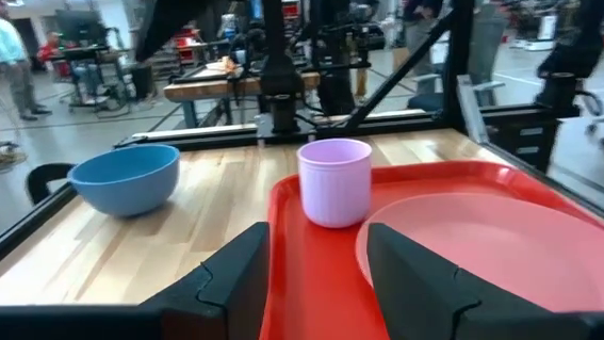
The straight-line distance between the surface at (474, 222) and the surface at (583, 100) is 57.8 centimetres.
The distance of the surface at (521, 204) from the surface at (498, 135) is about 39.4 centimetres.
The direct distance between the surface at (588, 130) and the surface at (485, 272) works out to 358.5 centimetres.
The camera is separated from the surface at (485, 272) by 33.2 centimetres.
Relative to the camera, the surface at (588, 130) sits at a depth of 304.2 centimetres.
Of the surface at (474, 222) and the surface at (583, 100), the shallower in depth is the surface at (474, 222).
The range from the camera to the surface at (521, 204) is 41.2 centimetres.
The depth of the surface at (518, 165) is 56.4 centimetres.
